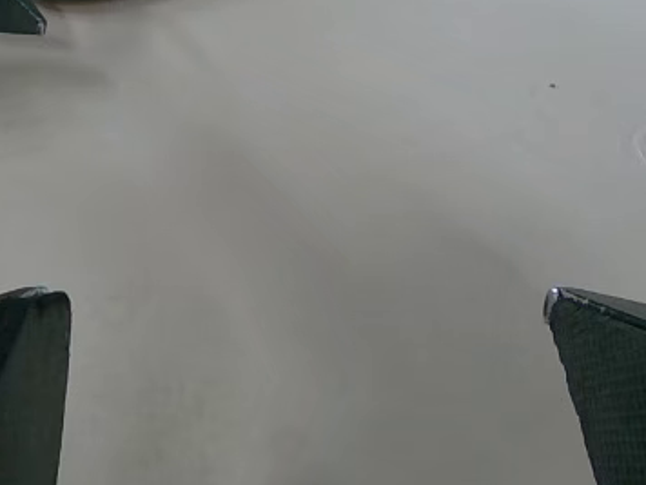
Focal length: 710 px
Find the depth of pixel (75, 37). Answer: Roughly 28.1cm from the viewpoint.
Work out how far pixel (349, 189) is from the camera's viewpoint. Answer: Looks like 20.4cm.
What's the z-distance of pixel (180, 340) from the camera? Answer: The depth is 15.9cm.
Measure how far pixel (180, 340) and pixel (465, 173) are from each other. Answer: Around 9.7cm, point to point.
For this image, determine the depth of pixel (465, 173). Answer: I'd say 20.9cm.
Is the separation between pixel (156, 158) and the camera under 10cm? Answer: no
